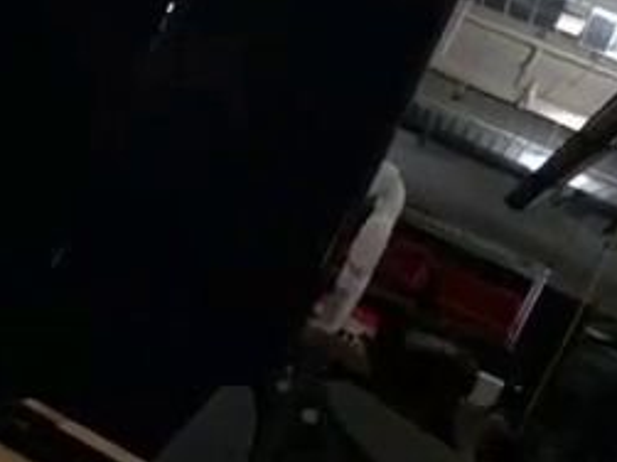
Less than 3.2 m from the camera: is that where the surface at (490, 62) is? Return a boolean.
False
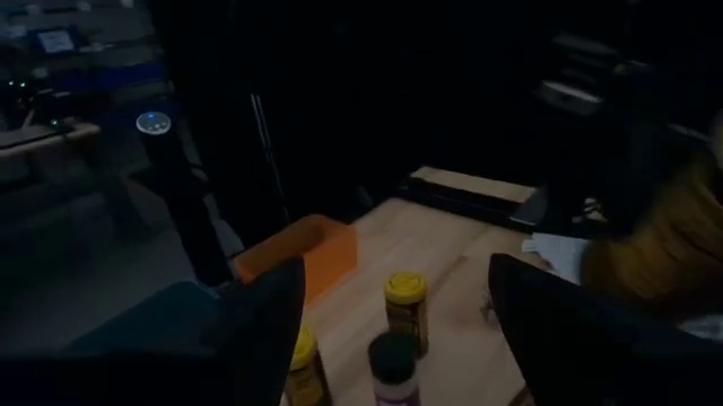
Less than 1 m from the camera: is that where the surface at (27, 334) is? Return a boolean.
False
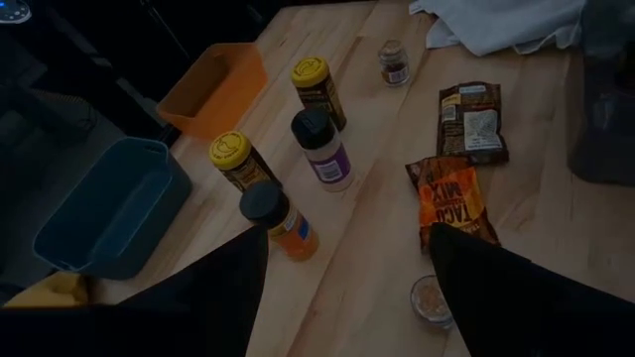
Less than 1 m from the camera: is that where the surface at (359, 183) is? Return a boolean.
True
